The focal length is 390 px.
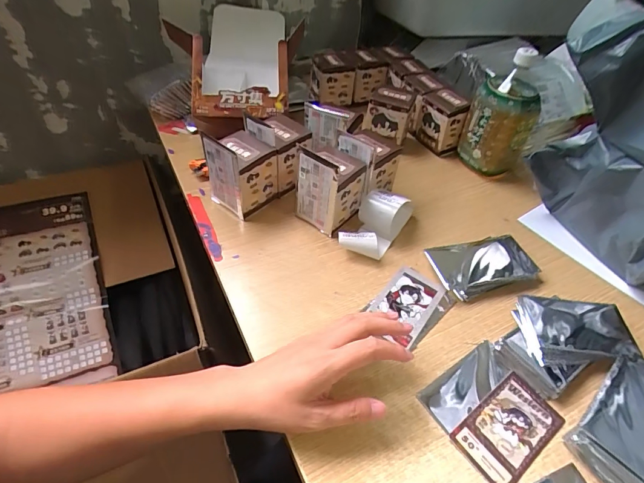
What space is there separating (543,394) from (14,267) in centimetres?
104.8

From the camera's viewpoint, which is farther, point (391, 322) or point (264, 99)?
point (264, 99)

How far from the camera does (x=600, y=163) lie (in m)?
0.530

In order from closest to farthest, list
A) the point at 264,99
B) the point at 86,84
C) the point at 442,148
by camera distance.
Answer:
the point at 264,99, the point at 442,148, the point at 86,84

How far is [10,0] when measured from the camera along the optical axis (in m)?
0.802

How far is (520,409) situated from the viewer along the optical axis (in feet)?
1.339

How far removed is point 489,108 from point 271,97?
36.0 cm

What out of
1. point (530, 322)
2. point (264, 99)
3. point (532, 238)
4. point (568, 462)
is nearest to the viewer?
point (568, 462)

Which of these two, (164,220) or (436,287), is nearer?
(436,287)

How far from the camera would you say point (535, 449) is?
38.3 centimetres

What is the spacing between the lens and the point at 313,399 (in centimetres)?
34.9

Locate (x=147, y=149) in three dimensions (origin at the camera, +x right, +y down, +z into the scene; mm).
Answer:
(-503, -267, 1132)

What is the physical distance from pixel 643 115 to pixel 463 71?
350 millimetres

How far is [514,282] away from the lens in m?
0.523

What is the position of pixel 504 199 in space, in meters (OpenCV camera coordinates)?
(0.308, -0.071, 0.661)

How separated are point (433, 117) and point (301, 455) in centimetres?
59.9

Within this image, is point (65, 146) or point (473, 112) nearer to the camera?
point (473, 112)

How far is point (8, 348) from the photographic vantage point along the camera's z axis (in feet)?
2.689

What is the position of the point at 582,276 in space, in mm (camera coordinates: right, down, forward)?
(368, 49, 554)

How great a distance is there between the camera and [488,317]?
0.491 m

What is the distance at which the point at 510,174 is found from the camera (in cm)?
71.8

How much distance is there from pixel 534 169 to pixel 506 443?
1.343 feet

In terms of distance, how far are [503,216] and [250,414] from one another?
48.8cm
